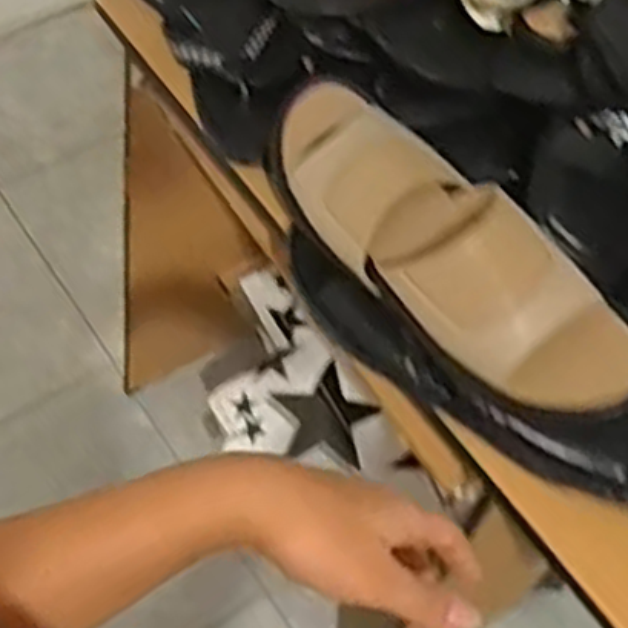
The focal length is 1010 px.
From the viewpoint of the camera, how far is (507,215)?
2.217 feet

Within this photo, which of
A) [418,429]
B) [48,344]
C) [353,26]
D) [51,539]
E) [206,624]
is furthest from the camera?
[48,344]

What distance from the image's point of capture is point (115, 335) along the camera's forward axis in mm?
1579

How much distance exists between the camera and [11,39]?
1.944 metres

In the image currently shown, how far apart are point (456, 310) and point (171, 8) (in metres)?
0.457

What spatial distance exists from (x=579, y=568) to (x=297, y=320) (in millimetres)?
666

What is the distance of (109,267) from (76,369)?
0.604ft

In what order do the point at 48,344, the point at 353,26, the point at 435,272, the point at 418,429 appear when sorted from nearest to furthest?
1. the point at 435,272
2. the point at 353,26
3. the point at 418,429
4. the point at 48,344

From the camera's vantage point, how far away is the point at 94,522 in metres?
0.408

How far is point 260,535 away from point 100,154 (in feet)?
4.549

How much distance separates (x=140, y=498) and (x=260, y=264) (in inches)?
39.13

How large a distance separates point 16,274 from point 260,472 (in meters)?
1.306

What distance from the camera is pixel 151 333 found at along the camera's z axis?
4.911ft

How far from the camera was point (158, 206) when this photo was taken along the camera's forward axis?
1.258m

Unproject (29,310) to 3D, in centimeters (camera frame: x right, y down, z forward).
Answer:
(-45.3, -0.3, 158.4)

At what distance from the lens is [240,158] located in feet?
2.790

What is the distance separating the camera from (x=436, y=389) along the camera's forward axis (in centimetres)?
70.5

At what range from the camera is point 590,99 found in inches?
29.37

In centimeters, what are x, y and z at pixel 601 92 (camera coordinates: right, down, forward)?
(20.0, -15.7, 74.0)

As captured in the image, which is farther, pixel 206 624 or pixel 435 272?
pixel 206 624

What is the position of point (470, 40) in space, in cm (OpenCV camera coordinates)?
(12.4, -21.8, 81.6)

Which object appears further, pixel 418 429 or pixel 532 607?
pixel 532 607

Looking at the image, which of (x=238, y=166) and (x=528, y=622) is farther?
(x=528, y=622)
